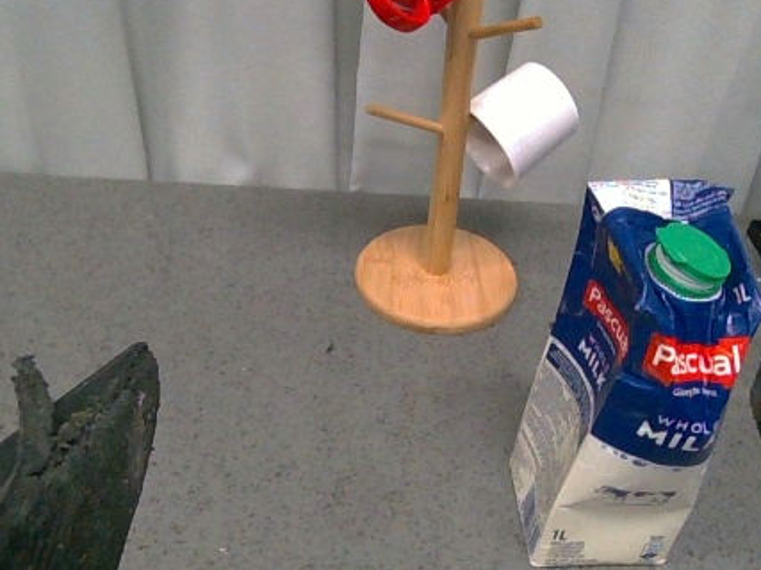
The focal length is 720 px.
Estimate the distance between the fingertips and the cup at pixel x=524, y=114. Give it in mm. Reply in plain English. About 420 millimetres straight-line.
How much do the fingers need to go left or right to get in line with the milk carton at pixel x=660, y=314, in mm? Reply in plain English. 96 millimetres right to line up with the milk carton.
Suppose you drive the end effector forward by 70 millimetres. Would you still come up short of the milk carton? Yes
